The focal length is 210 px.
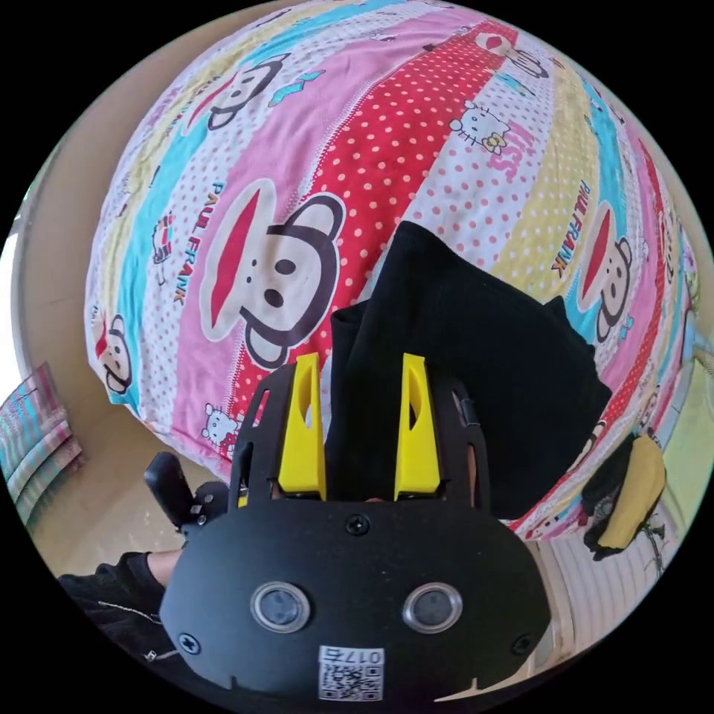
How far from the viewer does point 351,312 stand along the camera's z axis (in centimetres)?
16.4

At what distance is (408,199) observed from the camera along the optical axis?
0.133 metres

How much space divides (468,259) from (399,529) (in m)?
0.182

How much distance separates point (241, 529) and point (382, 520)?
39 mm

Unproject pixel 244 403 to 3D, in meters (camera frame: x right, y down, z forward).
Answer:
(-0.138, 0.048, 0.226)

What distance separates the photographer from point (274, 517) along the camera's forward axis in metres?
0.044

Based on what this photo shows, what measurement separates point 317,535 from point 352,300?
158 millimetres

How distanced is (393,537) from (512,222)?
22.1 centimetres

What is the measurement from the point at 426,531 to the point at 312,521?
0.030 meters

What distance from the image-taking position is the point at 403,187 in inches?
5.10

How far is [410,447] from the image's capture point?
6.9 centimetres

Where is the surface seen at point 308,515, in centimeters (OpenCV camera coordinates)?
(-1.3, 4.0, 4.5)

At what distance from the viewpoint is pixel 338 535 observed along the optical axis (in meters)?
0.042

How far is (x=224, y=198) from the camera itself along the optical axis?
0.149 meters

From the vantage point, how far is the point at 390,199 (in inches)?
5.31

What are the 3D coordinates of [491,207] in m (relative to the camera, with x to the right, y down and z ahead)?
(0.111, -0.131, 0.122)

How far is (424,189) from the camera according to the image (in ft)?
0.420
